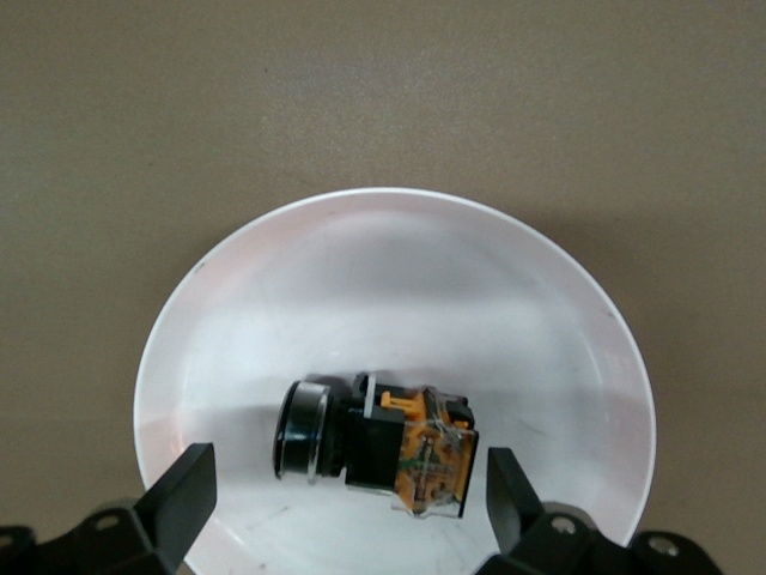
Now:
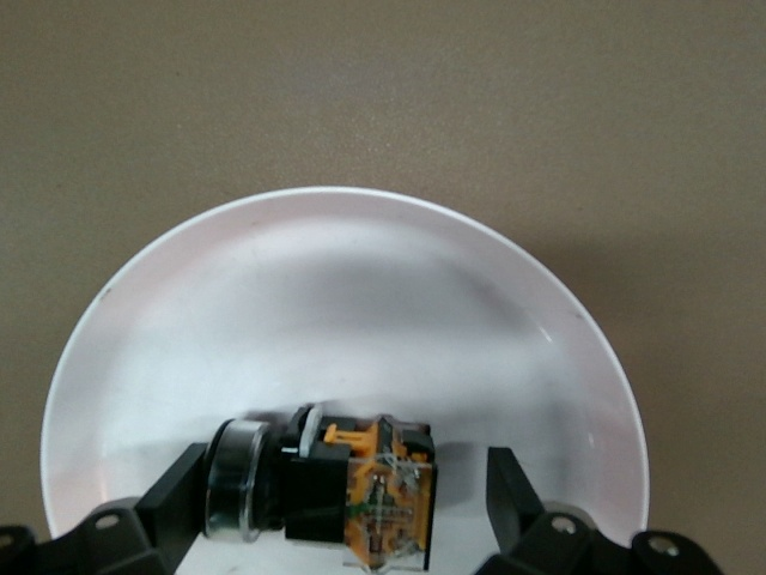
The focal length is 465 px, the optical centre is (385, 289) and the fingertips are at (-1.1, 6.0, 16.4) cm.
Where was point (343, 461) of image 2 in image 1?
[399, 423]
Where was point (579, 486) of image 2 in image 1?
[593, 459]
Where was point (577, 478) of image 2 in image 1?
[591, 451]
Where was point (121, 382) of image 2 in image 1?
[201, 345]
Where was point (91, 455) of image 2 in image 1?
[173, 407]
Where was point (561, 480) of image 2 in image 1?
[577, 452]
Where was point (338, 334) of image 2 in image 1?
[393, 313]
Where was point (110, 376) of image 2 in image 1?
[193, 339]
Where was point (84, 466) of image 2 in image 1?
[167, 416]
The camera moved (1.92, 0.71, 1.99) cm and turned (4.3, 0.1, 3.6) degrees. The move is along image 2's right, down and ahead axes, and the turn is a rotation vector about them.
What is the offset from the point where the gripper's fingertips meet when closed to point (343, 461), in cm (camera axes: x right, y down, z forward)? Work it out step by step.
Same point in image 1: (399, 423)
Lens distortion: small
Without the rotation = (399, 423) rotated by (-4.3, -0.1, -3.6) degrees = (408, 461)
Disparity in x = 408 - 343 = 65 px
Pixels from centre = 408 - 385 = 23 px
Depth = (focal length * move right - pixels from centre * move ahead) / disparity = (465 * 1.92 - 23 * 1.99) / 65 = (892.8 - 45.77) / 65 = 847.03 / 65 = 13.0 cm
Right of the camera = (x - centre x) * depth / focal length = (343 - 385) * 13.0 / 465 = -1.2 cm
Down from the camera = (y - centre y) * depth / focal length = (461 - 289) * 13.0 / 465 = 4.8 cm
From the fingertips = (right, down, depth) - fingertips = (-1.2, 4.8, 13.0) - (-1.1, 6.0, 16.4) = (-0.1, -1.2, -3.4) cm
Between the fingers? maybe
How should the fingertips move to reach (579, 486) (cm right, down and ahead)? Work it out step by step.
Same point in image 1: (593, 459)
Lens distortion: small
Without the rotation = (593, 459) rotated by (-4.3, -0.1, -3.6) degrees = (610, 486)
Disparity in x = 610 - 579 = 31 px
Pixels from centre = 610 - 385 = 225 px
Depth = (focal length * move right - pixels from centre * move ahead) / disparity = (465 * 1.92 - 225 * 1.99) / 31 = (892.8 - 447.75) / 31 = 445.05 / 31 = 14.4 cm
Right of the camera = (x - centre x) * depth / focal length = (579 - 385) * 14.4 / 465 = 6.0 cm
Down from the camera = (y - centre y) * depth / focal length = (486 - 289) * 14.4 / 465 = 6.1 cm
From the fingertips = (right, down, depth) - fingertips = (6.0, 6.1, 14.4) - (-1.1, 6.0, 16.4) = (7.1, 0.1, -2.0) cm
Between the fingers? no
